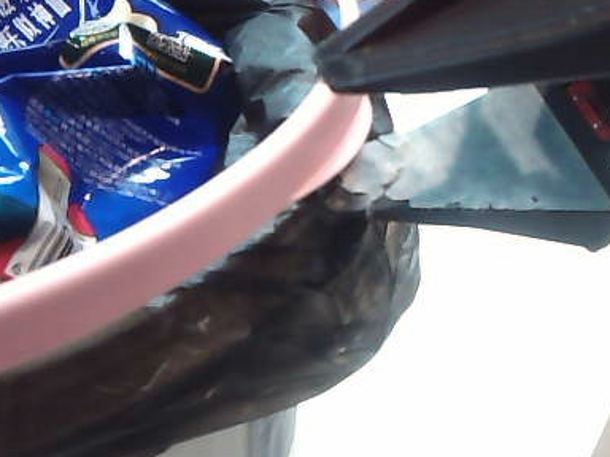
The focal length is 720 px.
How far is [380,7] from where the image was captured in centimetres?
13.5

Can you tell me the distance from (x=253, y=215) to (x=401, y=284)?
6.4 cm

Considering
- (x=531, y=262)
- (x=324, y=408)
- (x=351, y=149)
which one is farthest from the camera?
(x=531, y=262)

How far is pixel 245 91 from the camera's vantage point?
8.85 inches

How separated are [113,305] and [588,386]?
388 millimetres

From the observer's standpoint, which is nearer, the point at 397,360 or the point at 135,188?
the point at 135,188

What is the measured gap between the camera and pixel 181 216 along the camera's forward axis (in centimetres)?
14.5

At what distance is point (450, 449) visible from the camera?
16.55 inches

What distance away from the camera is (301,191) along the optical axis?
16.7 cm

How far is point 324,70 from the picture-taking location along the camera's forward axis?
0.133 metres

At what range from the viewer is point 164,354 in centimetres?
15.0

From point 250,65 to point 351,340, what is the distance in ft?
0.306

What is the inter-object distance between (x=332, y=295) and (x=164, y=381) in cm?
4.5

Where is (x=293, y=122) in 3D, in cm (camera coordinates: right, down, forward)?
(-0.3, -2.4, 16.6)

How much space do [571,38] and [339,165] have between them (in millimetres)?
68

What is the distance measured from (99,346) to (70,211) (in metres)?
0.059

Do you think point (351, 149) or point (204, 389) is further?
point (351, 149)

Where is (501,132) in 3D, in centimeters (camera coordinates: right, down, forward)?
(5.1, -2.5, 18.4)

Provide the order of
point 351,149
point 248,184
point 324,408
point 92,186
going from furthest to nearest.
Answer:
point 324,408
point 92,186
point 351,149
point 248,184

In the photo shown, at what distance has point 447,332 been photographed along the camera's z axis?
0.489 meters

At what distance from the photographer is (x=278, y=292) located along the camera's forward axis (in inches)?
6.46

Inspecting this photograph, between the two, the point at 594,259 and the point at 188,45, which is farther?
the point at 594,259

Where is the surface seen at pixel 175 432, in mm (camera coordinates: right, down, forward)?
(-28, 44, 158)
